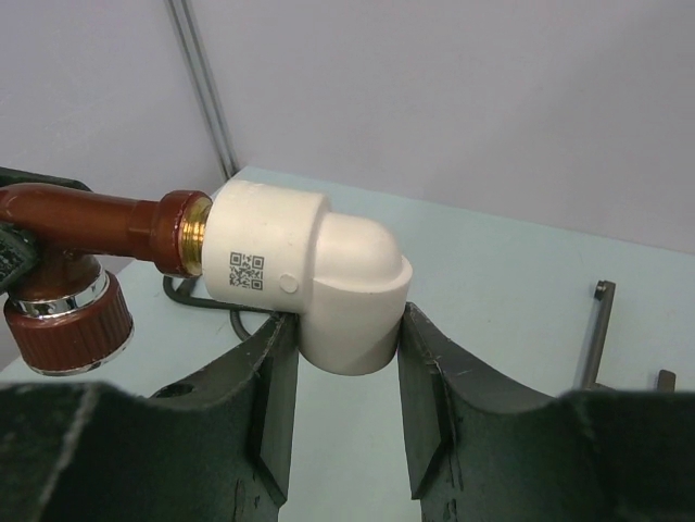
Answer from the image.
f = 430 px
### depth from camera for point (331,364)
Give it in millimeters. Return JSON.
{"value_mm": 131}

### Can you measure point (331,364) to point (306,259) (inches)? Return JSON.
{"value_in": 1.5}

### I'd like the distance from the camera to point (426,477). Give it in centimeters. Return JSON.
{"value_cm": 9.0}

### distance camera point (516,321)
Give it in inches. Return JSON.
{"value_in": 22.1}

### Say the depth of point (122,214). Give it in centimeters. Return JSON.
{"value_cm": 12.8}

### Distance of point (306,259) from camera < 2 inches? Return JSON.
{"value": false}

